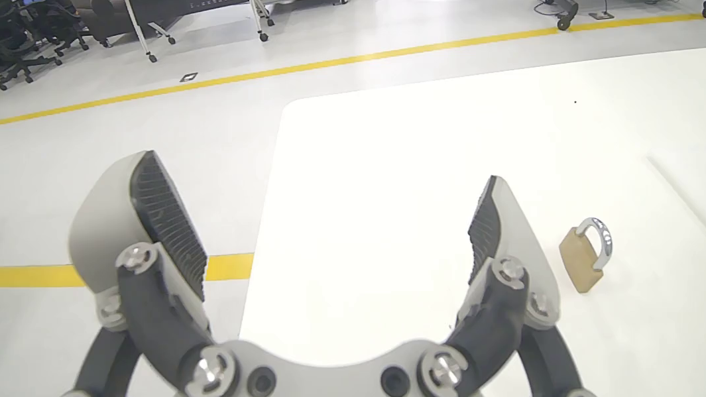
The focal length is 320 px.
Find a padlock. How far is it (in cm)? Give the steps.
Position in the image: (579, 260)
Edge pixels: (575, 227), (601, 278)
Size in pixels = sqrt((601 - 575)^2 + (278 - 227)^2) = 57 px
Physical size ≈ 4.3 cm
Depth = focal length * physical size / size in pixels = 320 * 4.3 / 57 = 24.1 cm
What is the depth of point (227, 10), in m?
3.53
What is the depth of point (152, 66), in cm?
278.0
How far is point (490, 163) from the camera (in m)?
0.37
